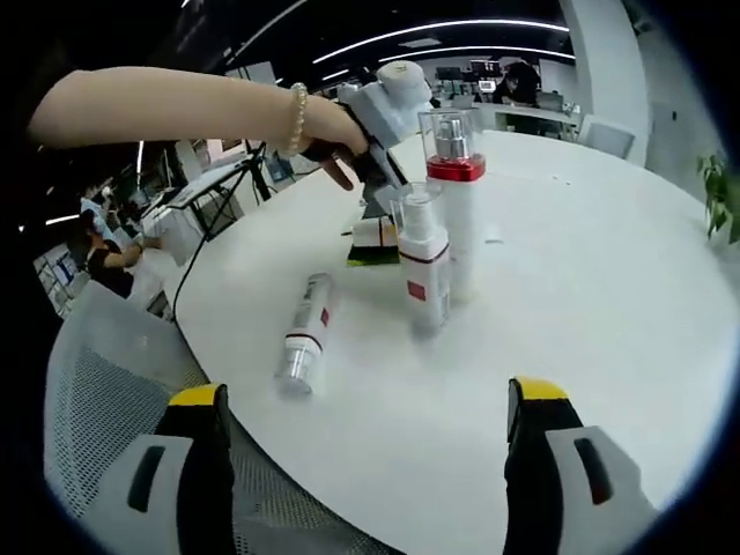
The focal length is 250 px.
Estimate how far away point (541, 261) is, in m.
0.230
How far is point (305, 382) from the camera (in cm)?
17.7
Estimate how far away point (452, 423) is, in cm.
14.2
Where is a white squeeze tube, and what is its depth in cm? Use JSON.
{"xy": [306, 335], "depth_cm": 19.8}
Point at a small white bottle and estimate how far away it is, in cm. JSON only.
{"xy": [422, 234], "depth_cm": 14.2}
